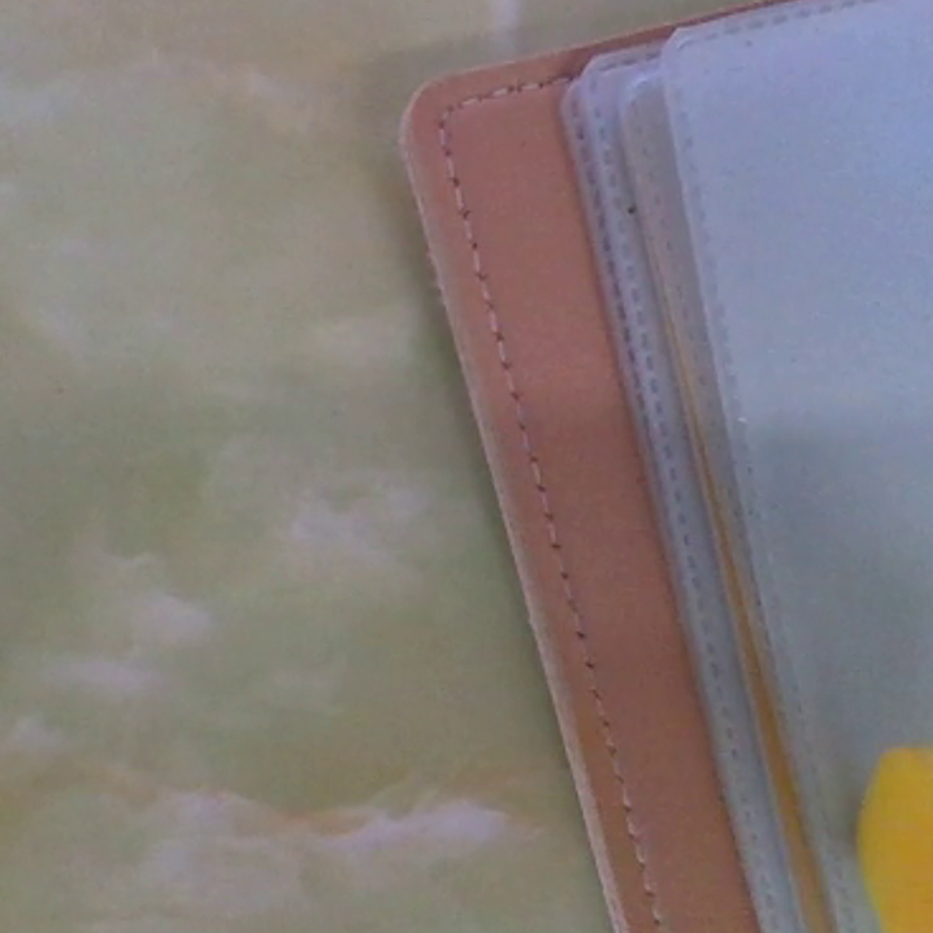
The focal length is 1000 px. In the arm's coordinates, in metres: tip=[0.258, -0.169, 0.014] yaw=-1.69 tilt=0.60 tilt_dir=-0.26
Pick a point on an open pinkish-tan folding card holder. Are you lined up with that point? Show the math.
Open pinkish-tan folding card holder: at (556, 579)
Where the gripper would land if lowered vertically: (361, 727)
Error right in the picture ≈ 0.019 m
Error up in the picture ≈ 0.015 m
Picture right, in the arm's axes = (cos(yaw), sin(yaw)) = (cos(-1.69), sin(-1.69)) = (-0.119, -0.993)
Picture up, in the arm's axes = (-sin(yaw), cos(yaw)) = (0.993, -0.119)
Move = error right * picture right + error up * picture up = 0.019 * (-0.119, -0.993) + 0.015 * (0.993, -0.119) = (0.013, -0.021) m
Target = tip + move = (0.258, -0.169) + (0.013, -0.021) = (0.271, -0.190) m
Length of the move = sqrt(0.013^2 + (-0.021)^2) = 0.025 m
Lined up (within 0.02 m)? 0.025 >= 0.02, so no
